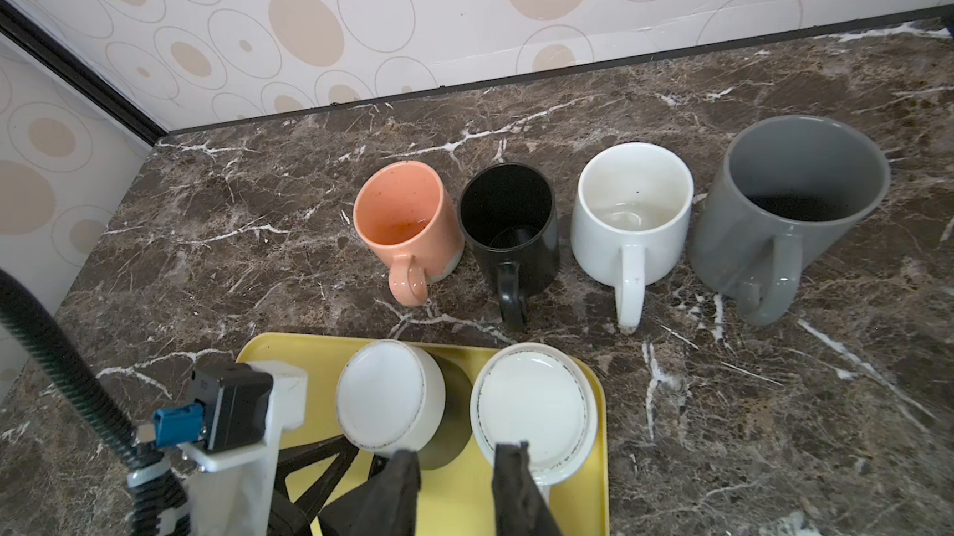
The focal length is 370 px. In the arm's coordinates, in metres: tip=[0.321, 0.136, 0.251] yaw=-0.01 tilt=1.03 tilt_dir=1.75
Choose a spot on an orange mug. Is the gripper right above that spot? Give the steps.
Orange mug: pixel (407, 214)
Spot straight below the gripper: (541, 479)
Gap right in the image ≈ -0.110 m
Gap up in the image ≈ 0.234 m
Image right, in the arm's axes = (cos(yaw), sin(yaw)) = (cos(-0.01), sin(-0.01)) = (1.000, -0.010)
Image up, in the arm's axes = (-sin(yaw), cos(yaw)) = (0.010, 1.000)
Move = gap right × image right + gap up × image up = -0.110 × (1.000, -0.010) + 0.234 × (0.010, 1.000) = (-0.108, 0.235) m
Target = tip + move = (0.321, 0.136) + (-0.108, 0.235) = (0.213, 0.371) m
Length of the move = √((-0.108)² + 0.235²) = 0.259 m
Lined up (within 0.02 m)? 0.259 ≥ 0.02, so no
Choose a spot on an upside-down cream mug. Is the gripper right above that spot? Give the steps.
Upside-down cream mug: pixel (528, 408)
Spot straight below the gripper: (541, 479)
Gap right in the image ≈ 0.004 m
Gap up in the image ≈ 0.036 m
Image right, in the arm's axes = (cos(yaw), sin(yaw)) = (cos(-0.01), sin(-0.01)) = (1.000, -0.010)
Image up, in the arm's axes = (-sin(yaw), cos(yaw)) = (0.010, 1.000)
Move = gap right × image right + gap up × image up = 0.004 × (1.000, -0.010) + 0.036 × (0.010, 1.000) = (0.004, 0.036) m
Target = tip + move = (0.321, 0.136) + (0.004, 0.036) = (0.325, 0.172) m
Length of the move = √(0.004² + 0.036²) = 0.036 m
Lined up (within 0.02 m)? 0.036 ≥ 0.02, so no
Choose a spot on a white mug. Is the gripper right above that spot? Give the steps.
White mug: pixel (634, 206)
Spot straight below the gripper: (541, 479)
Gap right in the image ≈ 0.115 m
Gap up in the image ≈ 0.211 m
Image right, in the arm's axes = (cos(yaw), sin(yaw)) = (cos(-0.01), sin(-0.01)) = (1.000, -0.010)
Image up, in the arm's axes = (-sin(yaw), cos(yaw)) = (0.010, 1.000)
Move = gap right × image right + gap up × image up = 0.115 × (1.000, -0.010) + 0.211 × (0.010, 1.000) = (0.117, 0.210) m
Target = tip + move = (0.321, 0.136) + (0.117, 0.210) = (0.438, 0.346) m
Length of the move = √(0.117² + 0.210²) = 0.240 m
Lined up (within 0.02 m)? 0.240 ≥ 0.02, so no
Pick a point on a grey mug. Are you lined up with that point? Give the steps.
Grey mug: pixel (787, 201)
Spot straight below the gripper: (541, 479)
Gap right in the image ≈ 0.207 m
Gap up in the image ≈ 0.168 m
Image right, in the arm's axes = (cos(yaw), sin(yaw)) = (cos(-0.01), sin(-0.01)) = (1.000, -0.010)
Image up, in the arm's axes = (-sin(yaw), cos(yaw)) = (0.010, 1.000)
Move = gap right × image right + gap up × image up = 0.207 × (1.000, -0.010) + 0.168 × (0.010, 1.000) = (0.209, 0.166) m
Target = tip + move = (0.321, 0.136) + (0.209, 0.166) = (0.530, 0.302) m
Length of the move = √(0.209² + 0.166²) = 0.267 m
Lined up (within 0.02 m)? 0.267 ≥ 0.02, so no
